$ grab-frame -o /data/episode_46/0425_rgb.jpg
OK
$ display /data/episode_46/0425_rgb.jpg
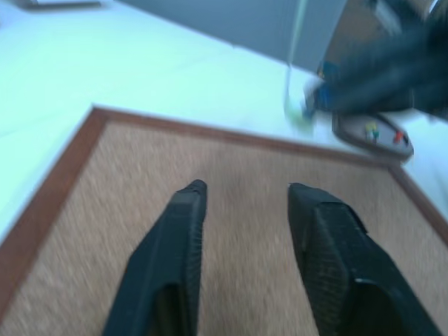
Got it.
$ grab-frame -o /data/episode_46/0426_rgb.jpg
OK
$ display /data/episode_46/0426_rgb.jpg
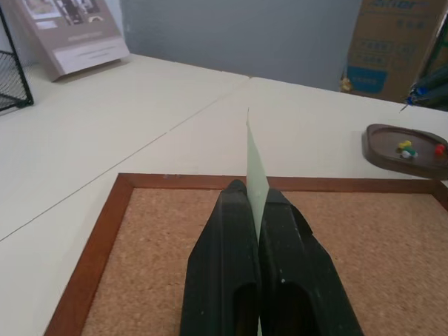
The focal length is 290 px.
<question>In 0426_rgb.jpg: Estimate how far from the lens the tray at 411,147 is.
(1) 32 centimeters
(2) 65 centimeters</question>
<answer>(1) 32 centimeters</answer>
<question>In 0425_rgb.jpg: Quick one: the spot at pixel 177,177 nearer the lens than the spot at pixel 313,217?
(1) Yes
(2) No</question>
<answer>(2) No</answer>
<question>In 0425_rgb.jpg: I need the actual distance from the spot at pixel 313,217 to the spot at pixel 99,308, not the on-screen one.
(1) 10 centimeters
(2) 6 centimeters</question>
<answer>(1) 10 centimeters</answer>
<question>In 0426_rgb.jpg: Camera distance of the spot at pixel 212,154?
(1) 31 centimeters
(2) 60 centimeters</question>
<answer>(1) 31 centimeters</answer>
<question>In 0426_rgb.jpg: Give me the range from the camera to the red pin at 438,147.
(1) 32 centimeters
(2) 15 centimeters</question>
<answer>(1) 32 centimeters</answer>
